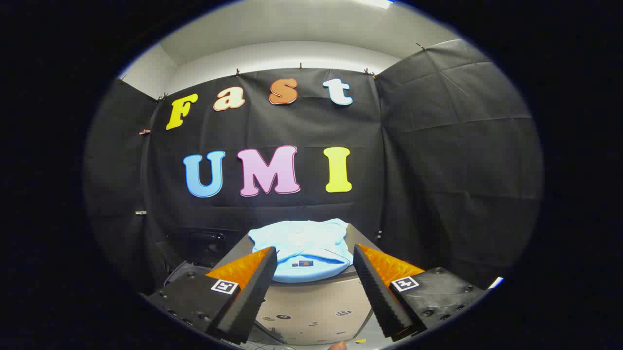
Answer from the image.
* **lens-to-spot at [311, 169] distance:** 35.9 in.
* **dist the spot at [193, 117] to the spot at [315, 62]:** 40.7 in.
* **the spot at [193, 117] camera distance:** 31.1 in.
